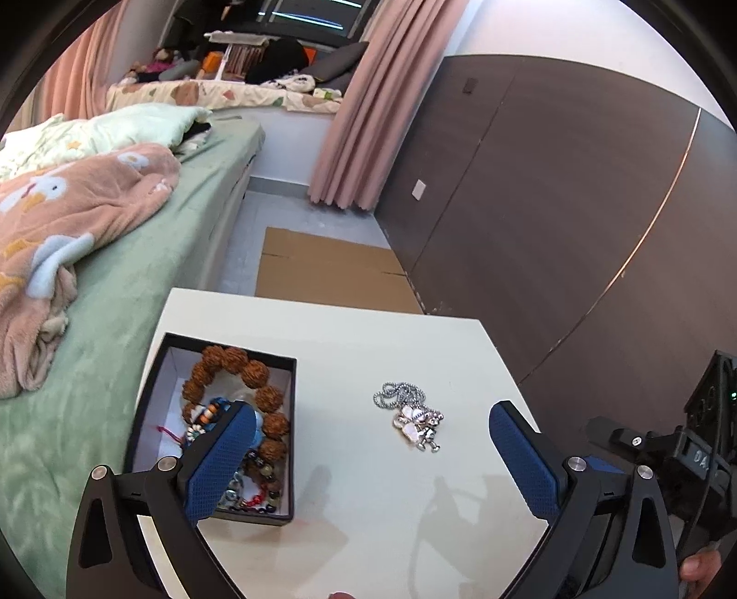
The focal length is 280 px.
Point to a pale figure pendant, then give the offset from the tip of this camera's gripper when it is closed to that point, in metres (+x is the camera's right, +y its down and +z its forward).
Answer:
[411, 417], offset (0.041, 0.062, 0.139)

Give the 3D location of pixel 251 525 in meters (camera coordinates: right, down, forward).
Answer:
(-0.084, 0.146, 0.150)

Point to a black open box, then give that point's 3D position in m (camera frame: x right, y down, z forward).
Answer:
[152,396], at (-0.147, 0.051, 0.146)

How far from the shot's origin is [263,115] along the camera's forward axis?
3.851 ft

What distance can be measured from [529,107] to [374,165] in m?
0.973

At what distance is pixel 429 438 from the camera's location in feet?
0.847

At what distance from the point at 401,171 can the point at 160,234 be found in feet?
4.715

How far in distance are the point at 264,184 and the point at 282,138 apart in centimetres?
30.2

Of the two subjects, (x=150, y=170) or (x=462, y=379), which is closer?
(x=462, y=379)

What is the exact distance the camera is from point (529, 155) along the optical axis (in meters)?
0.692

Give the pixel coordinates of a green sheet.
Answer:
(120, 286)

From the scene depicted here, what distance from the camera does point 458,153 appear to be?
102.1cm

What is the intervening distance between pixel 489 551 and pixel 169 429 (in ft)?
0.979

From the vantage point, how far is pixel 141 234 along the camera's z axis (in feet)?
1.023

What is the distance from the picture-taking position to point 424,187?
4.131 feet

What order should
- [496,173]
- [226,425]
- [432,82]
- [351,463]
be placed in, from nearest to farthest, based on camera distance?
[226,425], [351,463], [496,173], [432,82]

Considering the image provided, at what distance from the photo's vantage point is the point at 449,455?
10.03 inches

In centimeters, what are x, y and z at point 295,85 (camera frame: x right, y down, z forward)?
(-43.4, -136.9, 118.2)

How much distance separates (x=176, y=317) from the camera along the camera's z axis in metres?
0.246

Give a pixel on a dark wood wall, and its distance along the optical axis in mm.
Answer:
(576,208), 560 mm

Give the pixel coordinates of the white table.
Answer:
(383, 341)

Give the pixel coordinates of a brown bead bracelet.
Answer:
[240,369]
